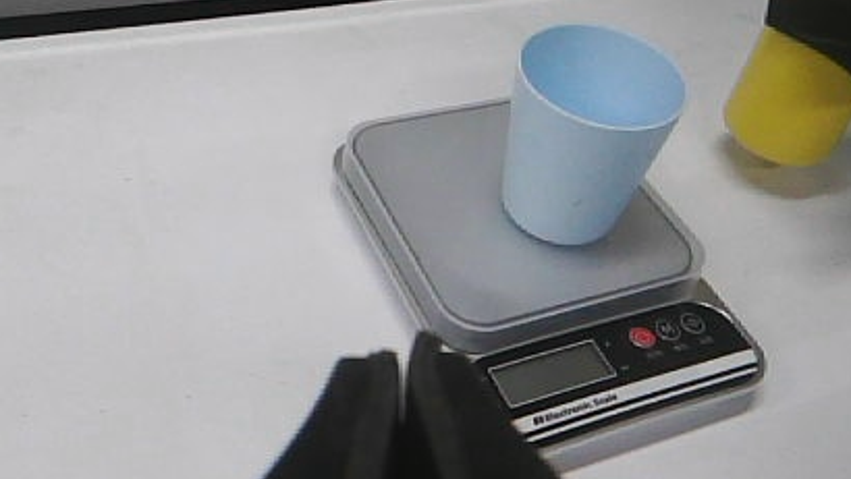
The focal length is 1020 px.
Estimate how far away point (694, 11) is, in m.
0.730
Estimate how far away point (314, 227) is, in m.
0.520
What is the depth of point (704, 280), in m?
0.501
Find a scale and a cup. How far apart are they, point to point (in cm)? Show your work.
Scale: at (609, 347), depth ≈ 45.8 cm
Cup: at (598, 96), depth ≈ 47.9 cm
Gap across the image ≈ 11.5 cm
Depth gap = 47.9 − 45.8 = 2.1 cm
Straight-line distance = √(gap across the image² + depth gap²) = √(11.5² + 2.1²) = 11.7 cm
